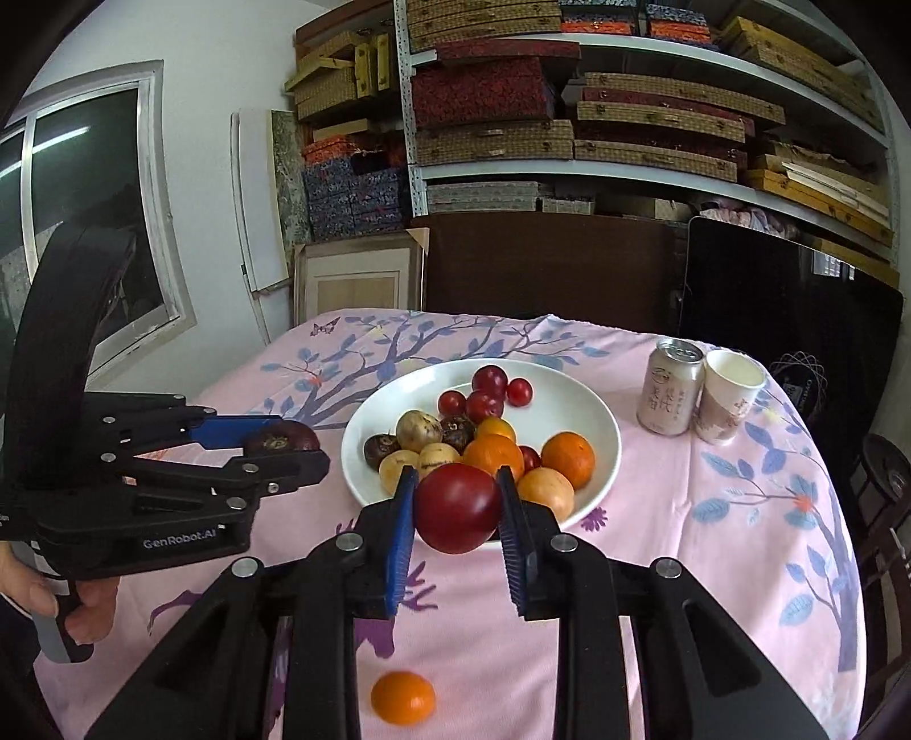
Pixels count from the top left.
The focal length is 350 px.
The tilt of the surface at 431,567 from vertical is 90°.
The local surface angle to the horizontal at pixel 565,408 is 35°.
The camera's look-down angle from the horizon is 31°.
